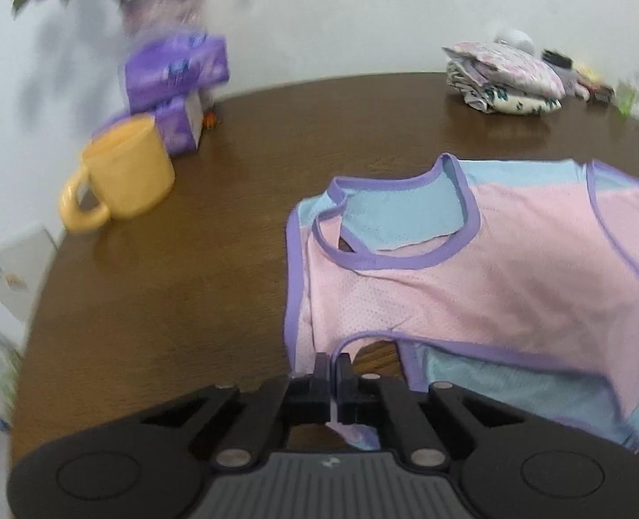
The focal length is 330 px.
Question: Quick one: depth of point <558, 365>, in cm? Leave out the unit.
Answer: 16.3

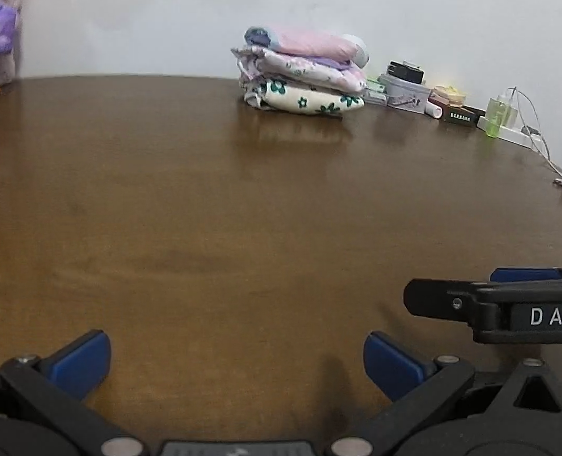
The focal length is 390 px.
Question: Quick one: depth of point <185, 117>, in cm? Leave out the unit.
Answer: 45.2

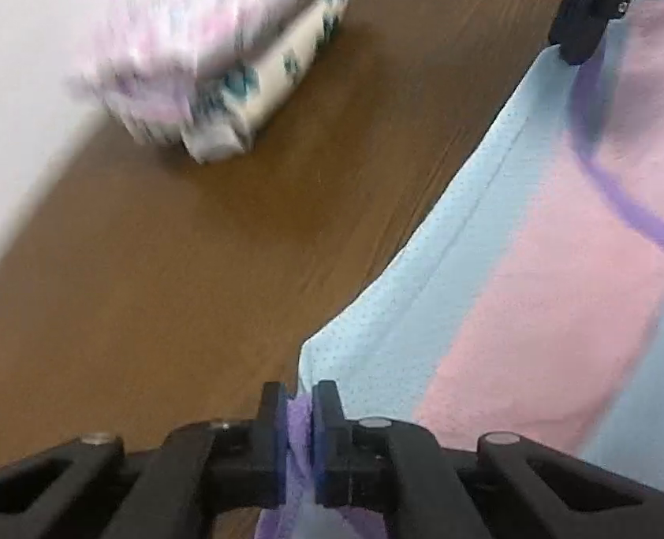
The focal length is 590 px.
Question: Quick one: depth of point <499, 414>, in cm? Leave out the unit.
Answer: 19.8

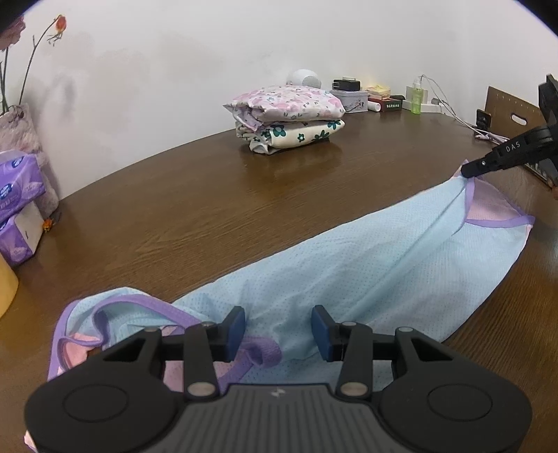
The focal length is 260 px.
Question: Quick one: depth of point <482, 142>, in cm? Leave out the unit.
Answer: 48.5

